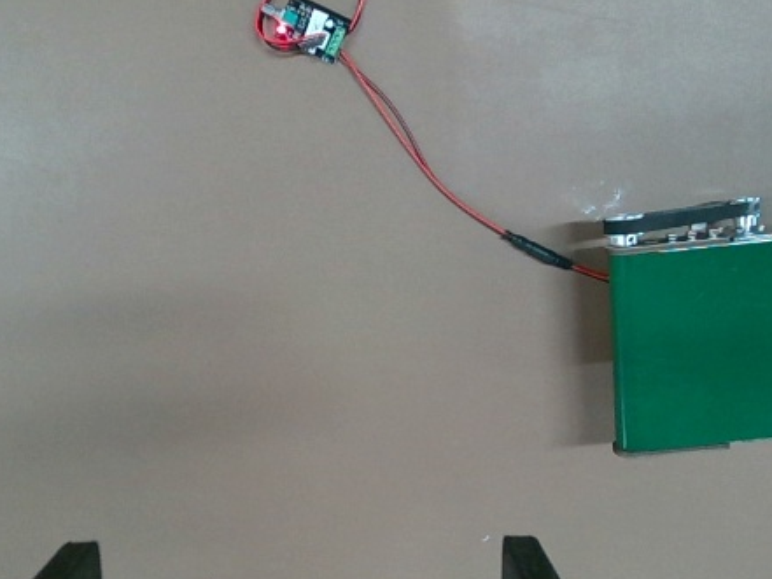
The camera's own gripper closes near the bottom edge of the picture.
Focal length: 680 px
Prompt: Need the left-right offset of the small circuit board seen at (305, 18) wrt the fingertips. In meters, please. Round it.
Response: Left by 0.02 meters.

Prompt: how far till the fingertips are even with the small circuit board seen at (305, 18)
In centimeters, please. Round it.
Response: 36 centimeters.

